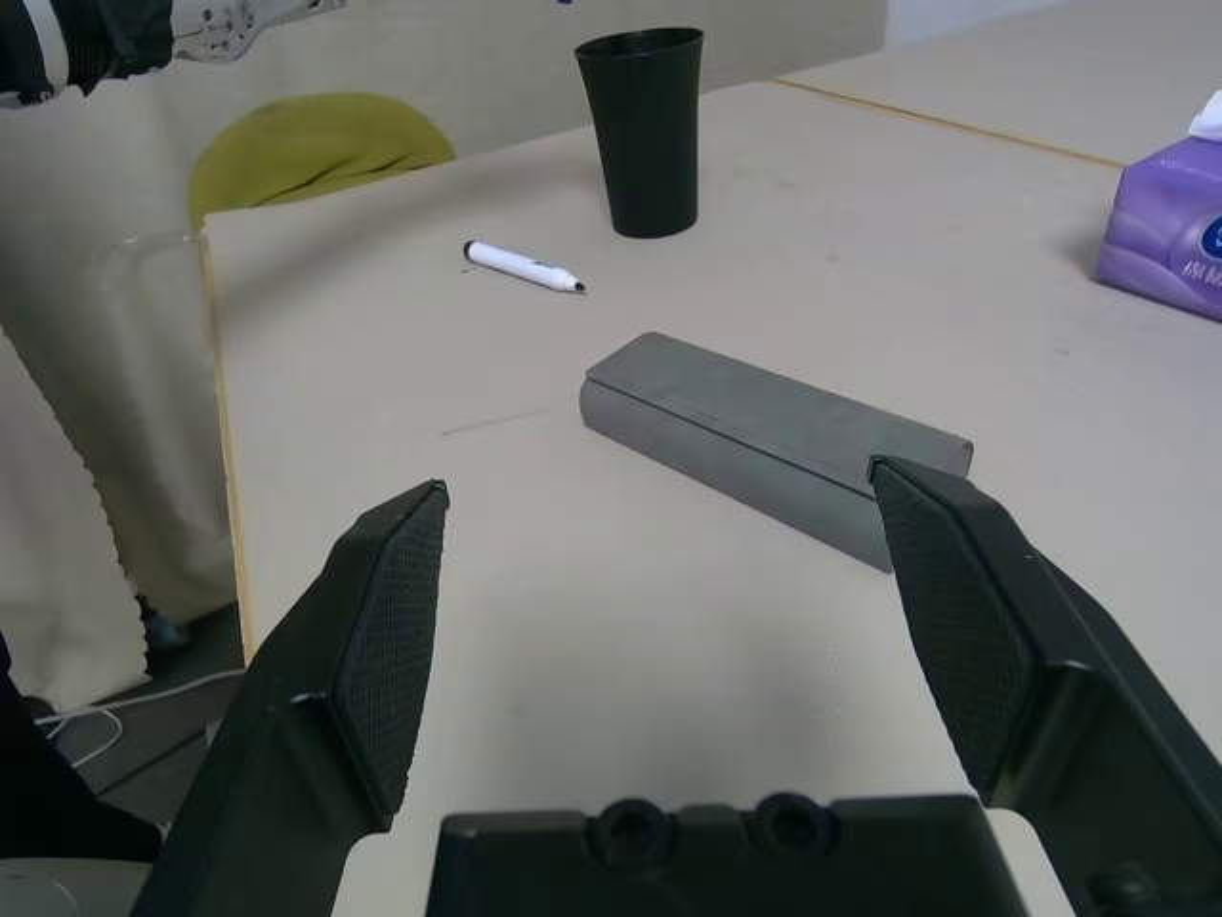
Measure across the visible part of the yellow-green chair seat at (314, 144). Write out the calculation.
Actual size: about 30.2 cm
Endpoints: (192, 176), (425, 115)
Size in pixels = sqrt((425 - 192)^2 + (176 - 115)^2) = 241 px
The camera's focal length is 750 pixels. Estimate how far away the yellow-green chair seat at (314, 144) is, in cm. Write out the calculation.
Distance from the camera = focal length * actual size / size in pixels = 750 * 30.2 / 241 = 94.0 cm
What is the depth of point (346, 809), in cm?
8.9
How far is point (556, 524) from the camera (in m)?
0.308
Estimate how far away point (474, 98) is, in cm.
106.6
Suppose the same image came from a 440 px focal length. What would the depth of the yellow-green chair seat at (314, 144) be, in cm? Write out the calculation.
Distance from the camera = focal length * actual size / size in pixels = 440 * 30.2 / 241 = 55.1 cm
